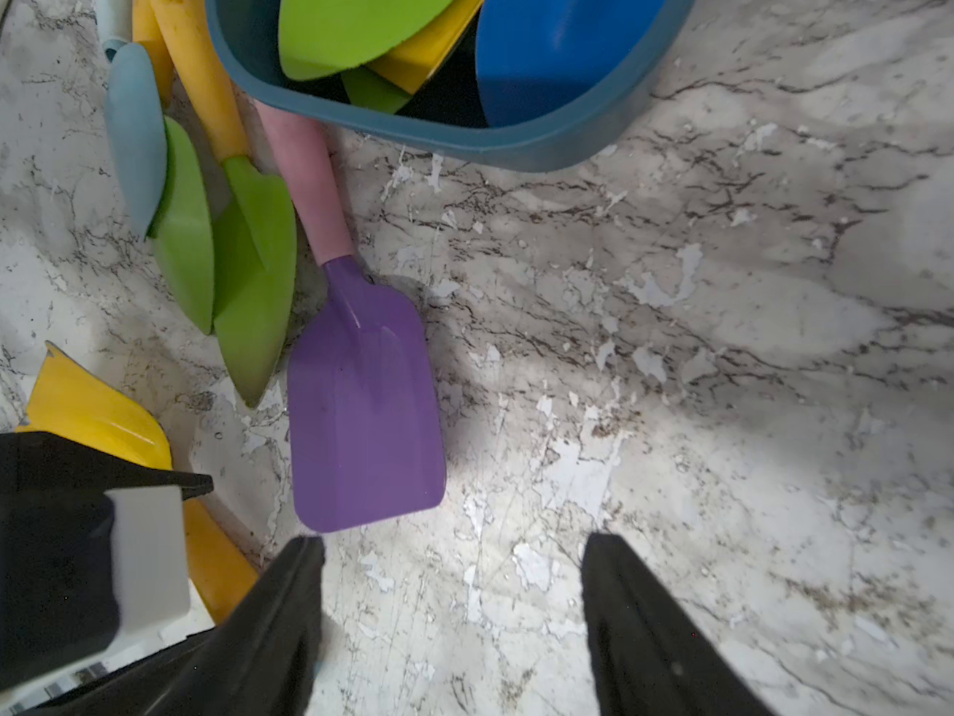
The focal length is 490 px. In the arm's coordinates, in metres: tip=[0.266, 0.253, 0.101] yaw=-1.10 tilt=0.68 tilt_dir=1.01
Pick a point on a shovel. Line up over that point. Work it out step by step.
Shovel: at (255, 227)
Going straight down, the gripper lands at: (541, 465)
Gap right in the picture: about -0.132 m
Gap up in the picture: about 0.092 m
Picture right, in the arm's axes = (cos(yaw), sin(yaw)) = (cos(-1.10), sin(-1.10)) = (0.454, -0.891)
Picture up, in the arm's axes = (-sin(yaw), cos(yaw)) = (0.891, 0.454)
Move = gap right * picture right + gap up * picture up = -0.132 * (0.454, -0.891) + 0.092 * (0.891, 0.454) = (0.022, 0.159) m
Target = tip + move = (0.266, 0.253) + (0.022, 0.159) = (0.288, 0.412) m
Length of the move = sqrt(0.022^2 + 0.159^2) = 0.161 m
Lined up before the move (within 0.02 m)? 0.161 >= 0.02, so no
